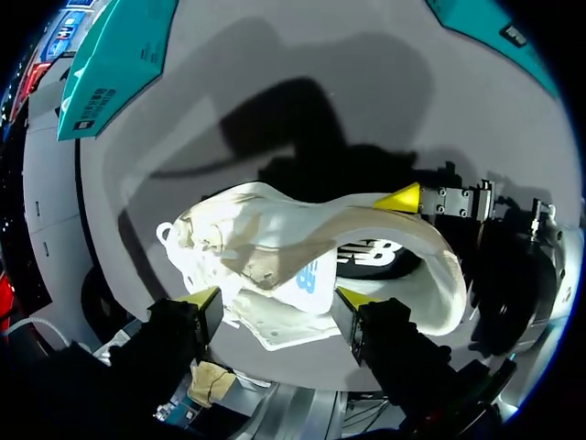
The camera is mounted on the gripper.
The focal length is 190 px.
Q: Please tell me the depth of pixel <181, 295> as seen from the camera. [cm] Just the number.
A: 30.9
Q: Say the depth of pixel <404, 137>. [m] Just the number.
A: 0.146
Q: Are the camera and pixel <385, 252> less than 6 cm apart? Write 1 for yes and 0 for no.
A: 0
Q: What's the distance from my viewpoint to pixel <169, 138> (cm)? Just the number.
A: 22.2
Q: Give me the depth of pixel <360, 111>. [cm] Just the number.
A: 15.2
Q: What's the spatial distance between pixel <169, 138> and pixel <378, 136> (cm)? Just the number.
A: 26.3
